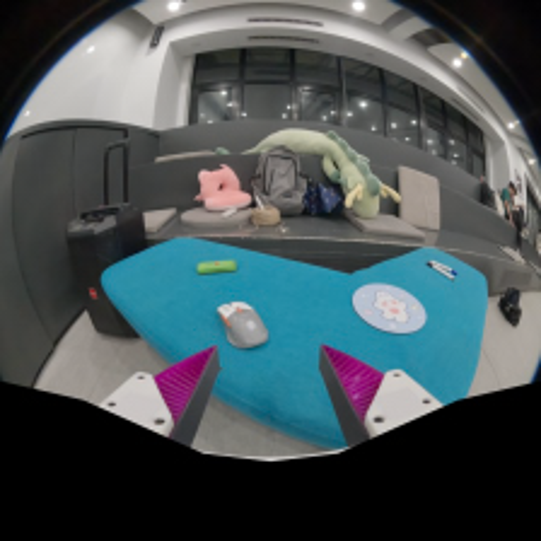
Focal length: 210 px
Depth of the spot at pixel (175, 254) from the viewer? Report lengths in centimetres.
about 68.5 centimetres

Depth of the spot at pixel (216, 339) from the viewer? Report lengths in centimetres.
about 35.7 centimetres

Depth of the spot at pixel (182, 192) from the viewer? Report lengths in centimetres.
about 133.9 centimetres

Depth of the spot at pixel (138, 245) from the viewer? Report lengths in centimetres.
about 78.4 centimetres

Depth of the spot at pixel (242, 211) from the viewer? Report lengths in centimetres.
about 115.3 centimetres

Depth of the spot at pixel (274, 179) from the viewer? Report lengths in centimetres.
about 117.5 centimetres

